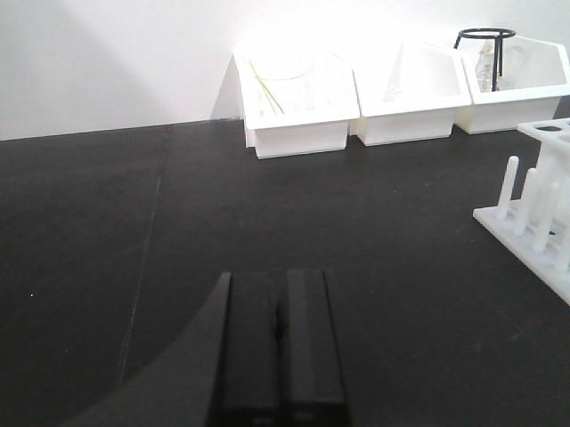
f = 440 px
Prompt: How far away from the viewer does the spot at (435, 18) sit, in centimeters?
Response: About 78.6 centimeters

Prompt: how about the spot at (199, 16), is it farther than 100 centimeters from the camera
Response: No

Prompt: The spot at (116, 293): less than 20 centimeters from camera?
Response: No

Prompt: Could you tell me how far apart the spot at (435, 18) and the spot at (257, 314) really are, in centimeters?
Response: About 82.3 centimeters

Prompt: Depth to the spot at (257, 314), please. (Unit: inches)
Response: About 3.7 inches

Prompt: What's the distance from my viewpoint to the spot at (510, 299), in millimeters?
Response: About 350 millimeters

